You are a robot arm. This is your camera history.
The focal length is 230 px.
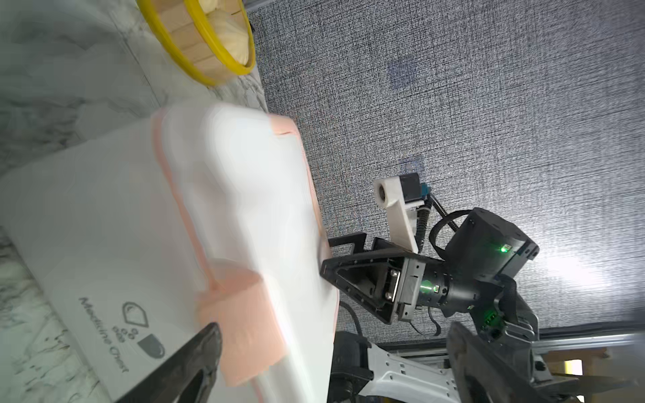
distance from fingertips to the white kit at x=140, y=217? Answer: Approximately 11.1 cm.
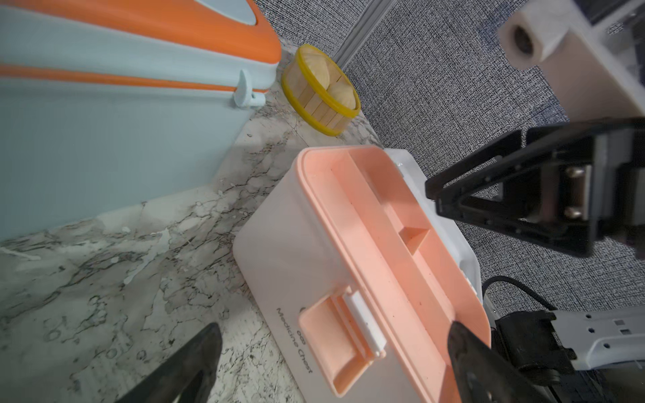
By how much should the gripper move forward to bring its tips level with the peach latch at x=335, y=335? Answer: Approximately 1.5 cm.
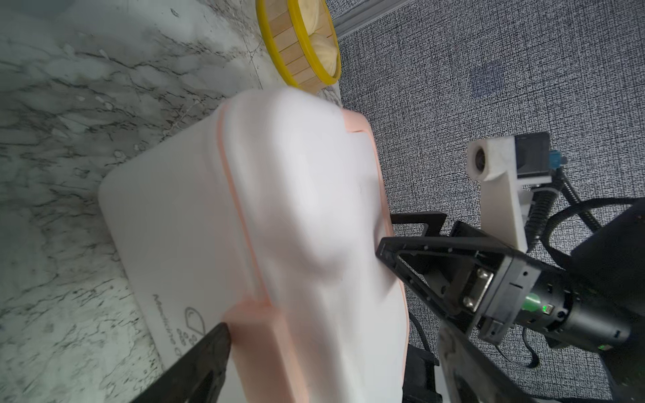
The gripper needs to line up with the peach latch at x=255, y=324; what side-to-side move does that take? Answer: Left 3.0 cm.
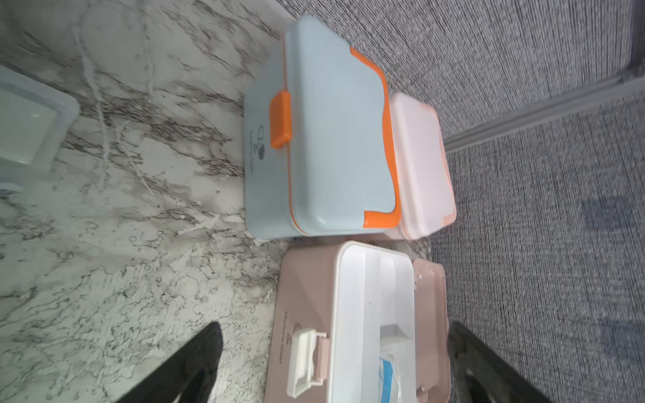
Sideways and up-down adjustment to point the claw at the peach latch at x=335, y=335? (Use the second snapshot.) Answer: Right 0.3 cm, down 2.3 cm.
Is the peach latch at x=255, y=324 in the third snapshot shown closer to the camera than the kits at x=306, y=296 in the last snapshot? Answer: Yes.
